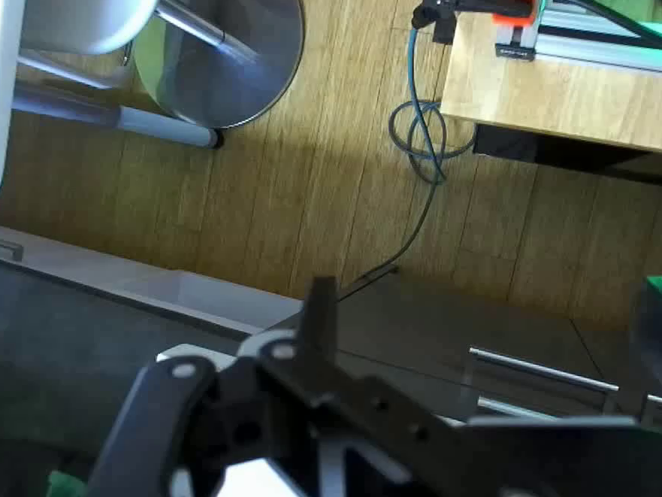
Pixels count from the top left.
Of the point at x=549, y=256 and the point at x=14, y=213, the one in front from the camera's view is the point at x=549, y=256.
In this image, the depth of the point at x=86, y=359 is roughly 3.3 feet.
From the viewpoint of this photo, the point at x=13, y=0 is 2.3 feet away.
